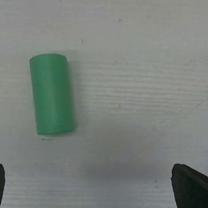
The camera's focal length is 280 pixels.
**Are the camera and pixel column 110, row 30 less than 14 centimeters apart? (yes/no)**
no

**How much distance separates the camera from pixel column 33, row 100?**
21.2 centimeters

**In this photo, does the green cylinder block at column 51, row 94 lie less than 50 centimeters from the point the shot was taken from? (yes/no)**
yes

**What's the distance from my viewpoint to pixel column 67, row 91?**
21.2 centimeters

**Please determine how far apart pixel column 67, row 91 and the green cylinder block at column 51, row 94 are.**
1.3 centimeters

**Can you measure pixel column 110, row 30 to pixel column 33, row 100?**
8.3 centimeters

**Estimate the distance from the camera to pixel column 187, row 149.**
22.2 centimeters

**From the camera, how far is pixel column 111, row 121?**
22.6 centimeters

